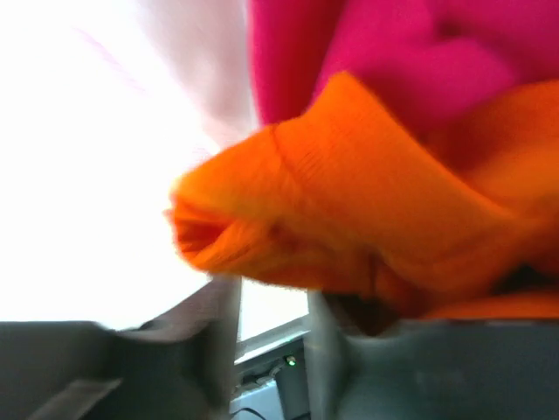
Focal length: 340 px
Operator: Guess how far point (86, 202) is from the lens. Use cm.
Robot: approximately 16.6 centimeters
Operator: Now determine: point (126, 278) or point (490, 81), which is farther from the camera?
Robot: point (126, 278)
Operator: What distance is point (349, 156) from the camera at? Use cm.
Robot: approximately 7.9 centimeters
Operator: How far into the scene is point (438, 248), counting from the camera? Use cm.
Robot: approximately 8.4 centimeters
